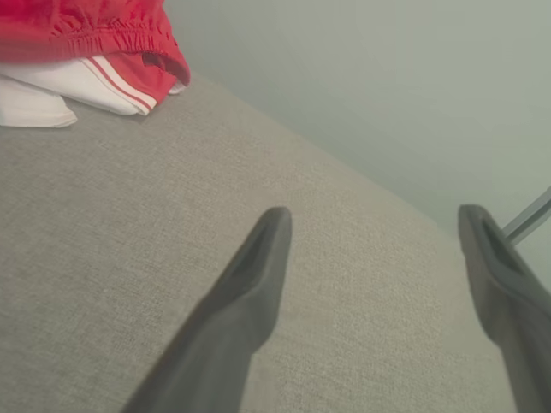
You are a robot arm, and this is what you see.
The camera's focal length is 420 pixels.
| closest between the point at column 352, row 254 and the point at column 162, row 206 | The point at column 162, row 206 |
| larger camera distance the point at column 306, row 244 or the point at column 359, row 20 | The point at column 359, row 20 |
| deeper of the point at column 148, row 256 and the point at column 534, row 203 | The point at column 534, row 203 |
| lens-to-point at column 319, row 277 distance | 316 mm |
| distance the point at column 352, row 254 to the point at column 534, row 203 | 677 mm |
